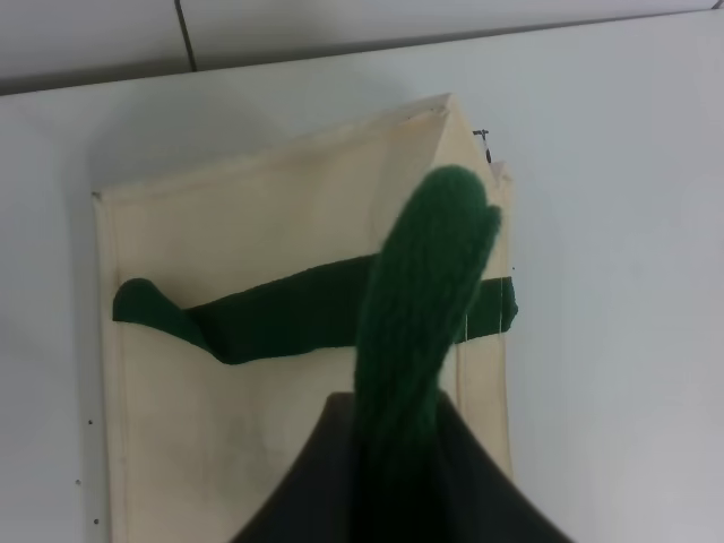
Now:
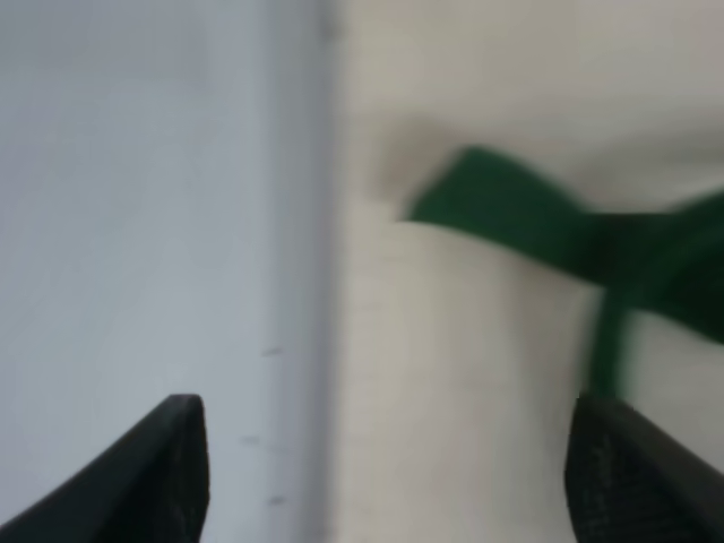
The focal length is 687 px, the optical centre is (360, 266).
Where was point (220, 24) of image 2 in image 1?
[51, 237]
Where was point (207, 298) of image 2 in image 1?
[49, 386]
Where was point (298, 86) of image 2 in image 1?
[96, 262]
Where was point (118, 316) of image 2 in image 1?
out of view
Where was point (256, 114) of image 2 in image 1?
[73, 279]
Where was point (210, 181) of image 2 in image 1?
[49, 319]
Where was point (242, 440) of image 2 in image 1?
[76, 472]
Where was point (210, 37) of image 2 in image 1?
[46, 245]
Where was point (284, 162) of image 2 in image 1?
[91, 302]
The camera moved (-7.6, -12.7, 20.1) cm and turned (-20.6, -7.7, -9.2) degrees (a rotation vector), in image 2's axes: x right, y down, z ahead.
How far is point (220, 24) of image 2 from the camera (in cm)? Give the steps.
Same point in image 1: (51, 237)
Lens distortion: small
With the camera's turn undone = (51, 237) rotated by (20.6, 7.7, 9.2) degrees = (162, -63)
Parallax in y = -63 - 24 = -87 px
Pixels from centre = -63 - 266 = -329 px
Depth = (focal length × move down - pixels from centre × move ahead) / parallax = (687 × (-12.7) - (-329) × 20.1) / (-87) = (-8724.9 - (-6612.9)) / (-87) = -2112 / (-87) = 24.3 cm
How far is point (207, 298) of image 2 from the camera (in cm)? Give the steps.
Same point in image 1: (49, 386)
Lens distortion: small
With the camera's turn undone = (49, 386) rotated by (20.6, 7.7, 9.2) degrees = (157, 95)
Parallax in y = 95 - 298 = -203 px
Pixels from centre = 95 - 266 = -171 px
Depth = (focal length × move down - pixels from centre × move ahead) / parallax = (687 × (-12.7) - (-171) × 20.1) / (-203) = (-8724.9 - (-3437.1)) / (-203) = -5287.8 / (-203) = 26.0 cm
